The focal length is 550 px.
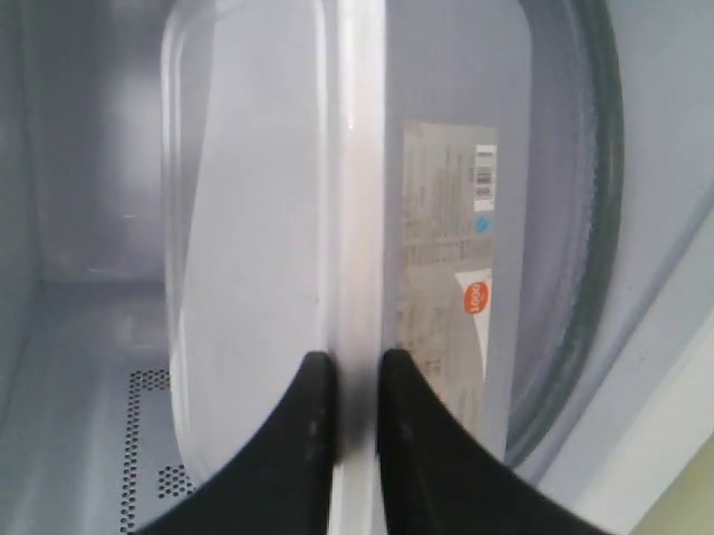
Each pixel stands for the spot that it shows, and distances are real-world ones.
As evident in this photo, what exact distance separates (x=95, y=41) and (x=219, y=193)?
189mm

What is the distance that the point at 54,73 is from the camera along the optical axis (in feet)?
1.020

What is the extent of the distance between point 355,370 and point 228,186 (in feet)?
0.285

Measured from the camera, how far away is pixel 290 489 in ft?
0.225

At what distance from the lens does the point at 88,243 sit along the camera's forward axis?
0.353 m

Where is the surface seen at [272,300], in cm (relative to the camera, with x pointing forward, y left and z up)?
(15.7, 2.4, -1.6)

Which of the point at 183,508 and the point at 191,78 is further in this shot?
the point at 191,78

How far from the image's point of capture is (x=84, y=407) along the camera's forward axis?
0.322 meters

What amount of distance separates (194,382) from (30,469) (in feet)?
0.493

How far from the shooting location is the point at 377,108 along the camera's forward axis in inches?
4.48

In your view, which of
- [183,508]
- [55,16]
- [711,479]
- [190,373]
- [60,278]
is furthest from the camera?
[60,278]

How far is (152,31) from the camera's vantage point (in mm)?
313

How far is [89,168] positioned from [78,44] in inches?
2.83

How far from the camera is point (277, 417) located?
0.088m

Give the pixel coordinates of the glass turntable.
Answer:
(597, 201)

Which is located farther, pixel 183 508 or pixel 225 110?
pixel 225 110

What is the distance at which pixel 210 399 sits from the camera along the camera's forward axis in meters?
0.202

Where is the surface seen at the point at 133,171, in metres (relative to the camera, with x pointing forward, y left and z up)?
(0.345, 0.138, 0.045)
